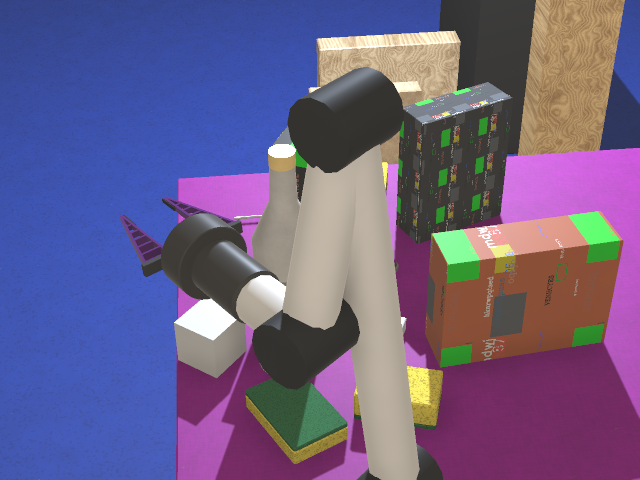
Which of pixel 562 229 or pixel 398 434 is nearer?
pixel 398 434

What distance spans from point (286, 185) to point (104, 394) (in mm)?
1548

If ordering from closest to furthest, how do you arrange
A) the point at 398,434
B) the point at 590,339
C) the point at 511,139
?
the point at 398,434 → the point at 590,339 → the point at 511,139

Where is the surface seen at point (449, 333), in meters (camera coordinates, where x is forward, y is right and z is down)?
(1.248, 0.156, 0.113)

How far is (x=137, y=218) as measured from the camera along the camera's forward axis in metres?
3.149

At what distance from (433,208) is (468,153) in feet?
0.301

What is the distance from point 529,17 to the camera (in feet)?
10.333

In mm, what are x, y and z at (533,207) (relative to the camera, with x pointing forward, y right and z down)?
(1564, 323, -49)

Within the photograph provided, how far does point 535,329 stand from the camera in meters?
1.275

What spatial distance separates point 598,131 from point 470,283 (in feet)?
6.815

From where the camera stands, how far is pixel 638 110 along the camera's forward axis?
3666mm

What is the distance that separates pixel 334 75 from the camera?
3.422 meters

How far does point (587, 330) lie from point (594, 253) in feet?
0.399

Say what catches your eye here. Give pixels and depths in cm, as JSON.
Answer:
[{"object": "cube", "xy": [209, 338], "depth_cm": 123.5}]

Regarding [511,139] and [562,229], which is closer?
[562,229]

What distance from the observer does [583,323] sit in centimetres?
128.7

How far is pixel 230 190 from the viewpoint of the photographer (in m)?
1.612

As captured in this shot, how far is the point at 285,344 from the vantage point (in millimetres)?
814
